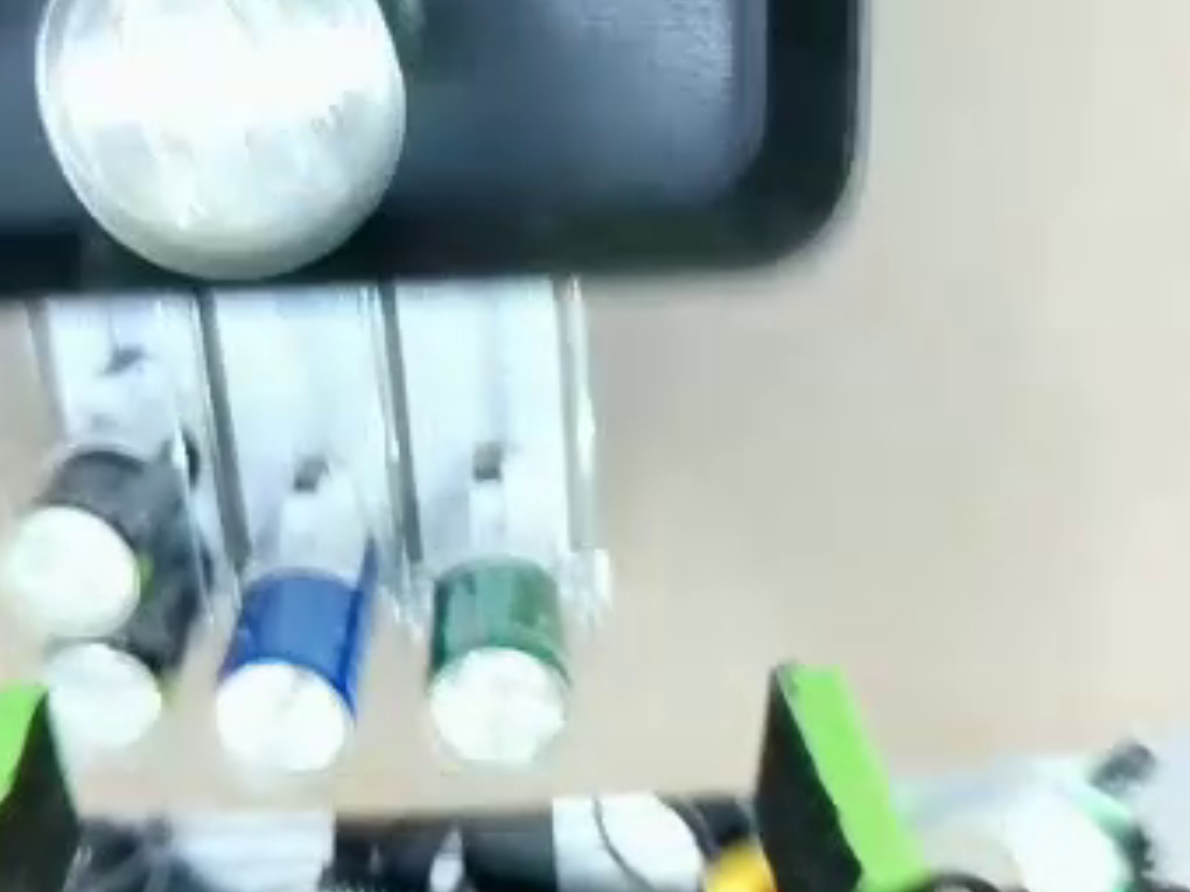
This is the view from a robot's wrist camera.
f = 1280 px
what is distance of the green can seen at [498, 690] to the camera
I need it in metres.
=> 0.414 metres
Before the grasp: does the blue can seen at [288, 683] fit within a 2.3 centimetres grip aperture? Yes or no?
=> No
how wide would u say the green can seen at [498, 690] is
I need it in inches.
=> 1.8 inches
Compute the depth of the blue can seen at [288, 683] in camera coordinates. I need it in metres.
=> 0.416 metres
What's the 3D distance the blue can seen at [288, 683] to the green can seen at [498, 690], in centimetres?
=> 7.1 centimetres
